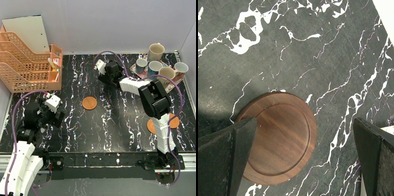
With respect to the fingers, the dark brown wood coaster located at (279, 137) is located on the left.
